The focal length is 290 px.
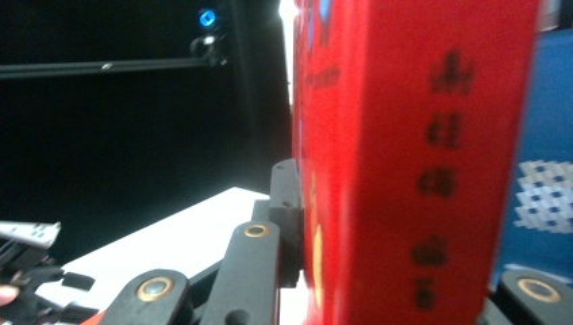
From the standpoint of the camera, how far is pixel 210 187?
5.197 feet

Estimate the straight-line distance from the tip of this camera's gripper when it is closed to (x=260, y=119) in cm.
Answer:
160.1

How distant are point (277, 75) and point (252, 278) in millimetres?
1619

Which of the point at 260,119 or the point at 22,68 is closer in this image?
the point at 22,68

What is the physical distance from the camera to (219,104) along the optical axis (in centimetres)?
158.5

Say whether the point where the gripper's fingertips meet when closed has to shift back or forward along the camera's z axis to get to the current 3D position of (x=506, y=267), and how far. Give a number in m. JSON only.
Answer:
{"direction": "forward", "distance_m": 0.258}

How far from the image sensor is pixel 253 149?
1696 millimetres

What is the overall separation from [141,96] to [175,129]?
0.677 feet

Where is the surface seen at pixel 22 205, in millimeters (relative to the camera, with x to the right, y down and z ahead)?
(-905, 146, 1001)

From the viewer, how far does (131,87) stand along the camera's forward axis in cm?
124.4

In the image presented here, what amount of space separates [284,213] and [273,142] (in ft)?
5.403

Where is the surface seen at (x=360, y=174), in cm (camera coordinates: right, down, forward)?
(1.0, 0.2, 4.1)

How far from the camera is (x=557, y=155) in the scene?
0.318 meters

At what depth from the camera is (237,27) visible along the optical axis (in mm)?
1528

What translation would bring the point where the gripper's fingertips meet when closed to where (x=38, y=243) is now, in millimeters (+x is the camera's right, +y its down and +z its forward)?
(-295, 86, 224)

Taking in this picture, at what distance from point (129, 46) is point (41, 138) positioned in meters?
0.498

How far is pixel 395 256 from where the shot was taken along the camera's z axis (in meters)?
0.043

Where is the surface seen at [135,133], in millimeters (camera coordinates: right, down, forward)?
(-651, -126, 1268)

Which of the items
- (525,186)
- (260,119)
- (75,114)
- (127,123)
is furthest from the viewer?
(260,119)

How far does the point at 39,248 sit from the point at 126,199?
3.270ft

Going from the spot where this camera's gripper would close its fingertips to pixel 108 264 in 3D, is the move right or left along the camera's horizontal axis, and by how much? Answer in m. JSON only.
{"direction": "left", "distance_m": 0.314}

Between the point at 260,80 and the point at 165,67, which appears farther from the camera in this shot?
the point at 260,80

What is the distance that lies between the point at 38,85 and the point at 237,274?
1305mm

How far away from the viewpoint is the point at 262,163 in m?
1.720

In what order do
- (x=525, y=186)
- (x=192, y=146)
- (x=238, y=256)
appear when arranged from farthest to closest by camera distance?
1. (x=192, y=146)
2. (x=525, y=186)
3. (x=238, y=256)

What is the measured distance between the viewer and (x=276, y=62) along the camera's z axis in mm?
1584

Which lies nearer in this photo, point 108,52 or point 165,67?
point 108,52
